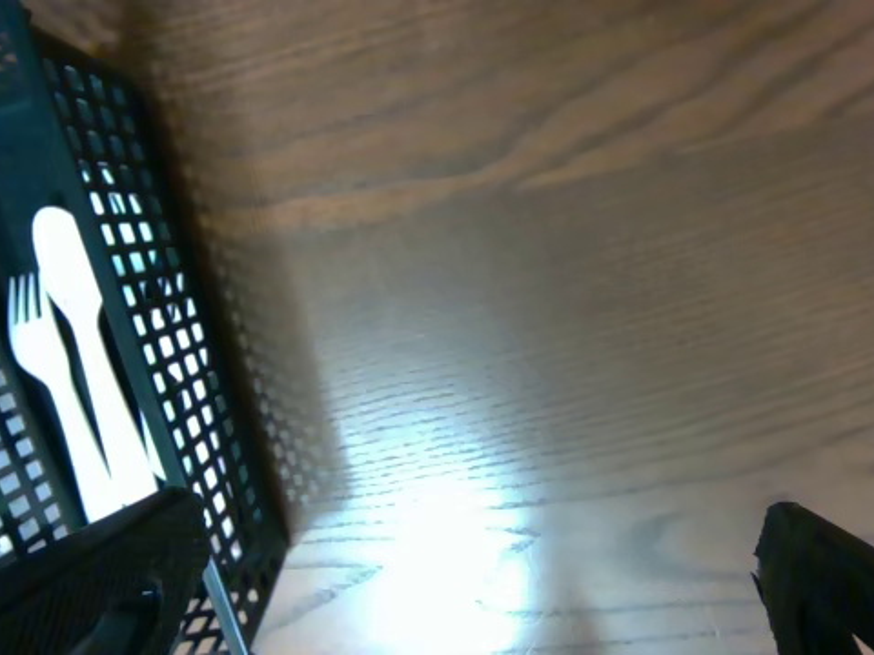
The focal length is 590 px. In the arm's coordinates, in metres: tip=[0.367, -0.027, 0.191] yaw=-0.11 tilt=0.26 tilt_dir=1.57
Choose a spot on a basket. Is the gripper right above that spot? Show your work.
Basket: at (173, 364)
Going straight down, the gripper lands at: (490, 326)
Gap right in the picture ≈ -0.134 m
Gap up in the picture ≈ -0.009 m
Picture right, in the arm's axes = (cos(yaw), sin(yaw)) = (cos(-0.11), sin(-0.11)) = (0.994, -0.110)
Picture up, in the arm's axes = (-sin(yaw), cos(yaw)) = (0.110, 0.994)
Move = gap right * picture right + gap up * picture up = -0.134 * (0.994, -0.110) + (-0.009) * (0.110, 0.994) = (-0.134, 0.006) m
Goal = tip + move = (0.367, -0.027) + (-0.134, 0.006) = (0.233, -0.021) m
Length of the move = sqrt((-0.134)^2 + 0.006^2) = 0.134 m
Lined up (within 0.02 m)? 0.134 >= 0.02, so no
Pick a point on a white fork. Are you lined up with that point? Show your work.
White fork: at (37, 342)
Going straight down, the gripper lands at: (490, 326)
Gap right in the picture ≈ -0.227 m
Gap up in the picture ≈ -0.009 m
Picture right, in the arm's axes = (cos(yaw), sin(yaw)) = (cos(-0.11), sin(-0.11)) = (0.994, -0.110)
Picture up, in the arm's axes = (-sin(yaw), cos(yaw)) = (0.110, 0.994)
Move = gap right * picture right + gap up * picture up = -0.227 * (0.994, -0.110) + (-0.009) * (0.110, 0.994) = (-0.227, 0.016) m
Goal = tip + move = (0.367, -0.027) + (-0.227, 0.016) = (0.140, -0.011) m
Length of the move = sqrt((-0.227)^2 + 0.016^2) = 0.228 m
Lined up (within 0.02 m)? 0.228 >= 0.02, so no
